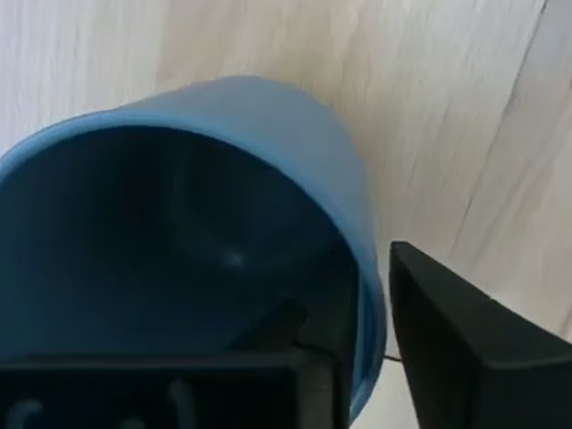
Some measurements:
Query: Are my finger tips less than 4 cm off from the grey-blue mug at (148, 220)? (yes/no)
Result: No.
